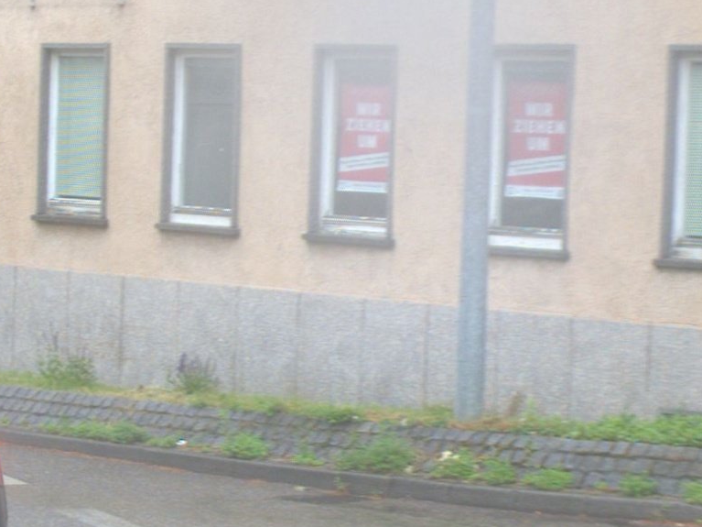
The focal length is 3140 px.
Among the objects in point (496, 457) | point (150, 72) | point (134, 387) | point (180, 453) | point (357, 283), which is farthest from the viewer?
point (150, 72)

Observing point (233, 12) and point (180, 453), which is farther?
point (233, 12)

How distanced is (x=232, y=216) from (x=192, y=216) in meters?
0.45

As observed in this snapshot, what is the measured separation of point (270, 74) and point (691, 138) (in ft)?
25.7

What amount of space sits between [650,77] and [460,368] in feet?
9.32

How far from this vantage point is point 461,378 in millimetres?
23766

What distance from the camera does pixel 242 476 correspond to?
19838 mm

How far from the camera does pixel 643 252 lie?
22430mm

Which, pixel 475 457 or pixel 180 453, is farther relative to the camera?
pixel 180 453

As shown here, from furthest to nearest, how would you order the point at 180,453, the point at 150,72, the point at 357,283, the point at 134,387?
the point at 150,72 > the point at 357,283 > the point at 134,387 > the point at 180,453

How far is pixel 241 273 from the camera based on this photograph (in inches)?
1009

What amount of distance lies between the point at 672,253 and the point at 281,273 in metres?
4.14

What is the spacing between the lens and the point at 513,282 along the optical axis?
19582 mm

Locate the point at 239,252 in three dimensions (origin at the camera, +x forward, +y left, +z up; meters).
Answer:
(25.63, 0.91, 0.09)

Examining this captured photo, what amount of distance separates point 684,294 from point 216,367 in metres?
3.46

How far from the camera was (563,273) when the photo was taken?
75.4 ft

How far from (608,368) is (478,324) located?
139cm

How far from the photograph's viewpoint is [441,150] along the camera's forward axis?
78.2ft

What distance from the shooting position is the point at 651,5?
73.5 feet

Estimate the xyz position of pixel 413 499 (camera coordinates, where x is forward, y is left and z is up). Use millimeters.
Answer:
(18482, -364, -1379)

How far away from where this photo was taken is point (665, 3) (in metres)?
22.3

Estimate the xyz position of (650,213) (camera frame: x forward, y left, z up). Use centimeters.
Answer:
(2236, -212, 36)

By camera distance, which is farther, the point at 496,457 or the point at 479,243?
the point at 479,243
